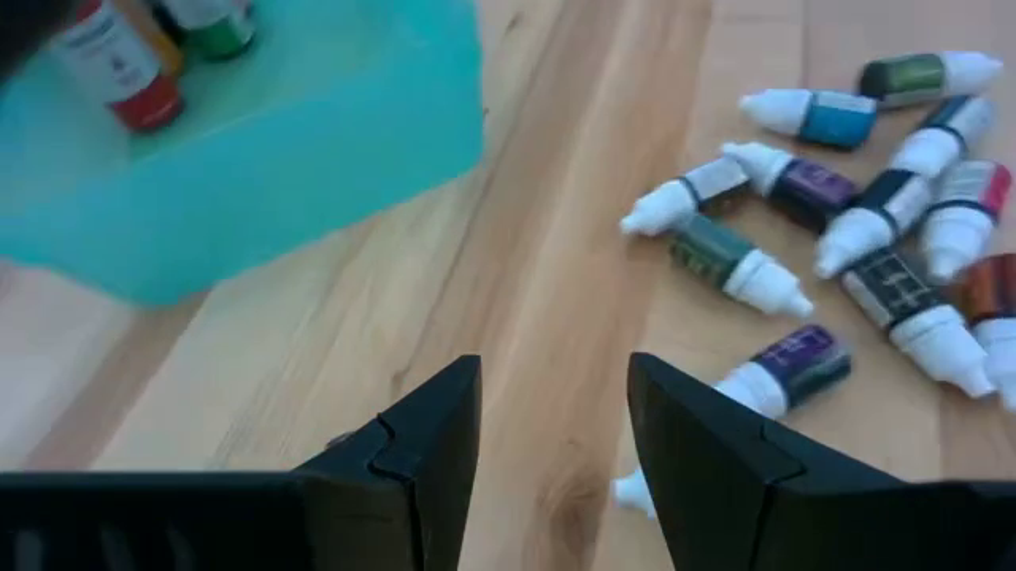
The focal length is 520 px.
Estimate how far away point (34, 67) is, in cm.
23.1
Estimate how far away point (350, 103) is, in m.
0.175
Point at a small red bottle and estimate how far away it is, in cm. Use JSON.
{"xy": [100, 48], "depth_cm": 23.9}
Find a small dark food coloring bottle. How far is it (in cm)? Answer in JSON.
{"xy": [900, 303], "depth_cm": 15.3}
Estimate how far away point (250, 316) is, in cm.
20.6
